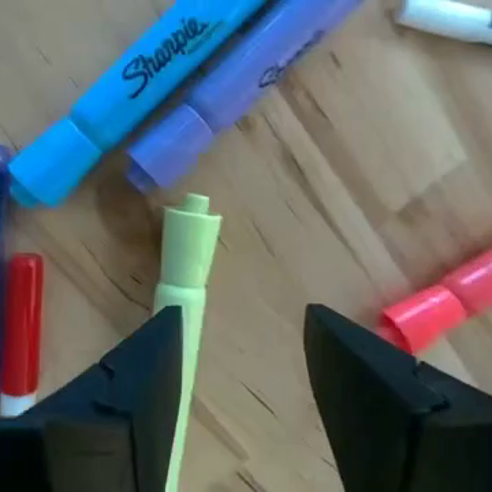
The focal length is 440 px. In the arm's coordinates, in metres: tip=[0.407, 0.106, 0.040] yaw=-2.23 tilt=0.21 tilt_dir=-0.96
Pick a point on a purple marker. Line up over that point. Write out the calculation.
Purple marker: at (294, 26)
Going straight down, the gripper lands at: (228, 277)
Offset right in the image ≈ 0.017 m
Offset up in the image ≈ 0.079 m
Image right, in the arm's axes = (cos(yaw), sin(yaw)) = (cos(-2.23), sin(-2.23)) = (-0.612, -0.790)
Image up, in the arm's axes = (-sin(yaw), cos(yaw)) = (0.790, -0.612)
Move = offset right × image right + offset up × image up = 0.017 × (-0.612, -0.790) + 0.079 × (0.790, -0.612) = (0.052, -0.062) m
New position = tip + move = (0.407, 0.106) + (0.052, -0.062) = (0.459, 0.044) m
Distance to move = √(0.052² + (-0.062)²) = 0.081 m
Already lined up (within 0.02 m)? 0.081 ≥ 0.02, so no
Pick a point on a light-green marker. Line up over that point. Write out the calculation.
Light-green marker: at (190, 237)
Going straight down, the gripper lands at: (228, 277)
Offset right in the image ≈ -0.014 m
Offset up in the image ≈ 0.017 m
Image right, in the arm's axes = (cos(yaw), sin(yaw)) = (cos(-2.23), sin(-2.23)) = (-0.612, -0.790)
Image up, in the arm's axes = (-sin(yaw), cos(yaw)) = (0.790, -0.612)
Move = offset right × image right + offset up × image up = -0.014 × (-0.612, -0.790) + 0.017 × (0.790, -0.612) = (0.022, 0.001) m
New position = tip + move = (0.407, 0.106) + (0.022, 0.001) = (0.429, 0.107) m
Distance to move = √(0.022² + 0.001²) = 0.022 m
Already lined up (within 0.02 m)? 0.022 ≥ 0.02, so no
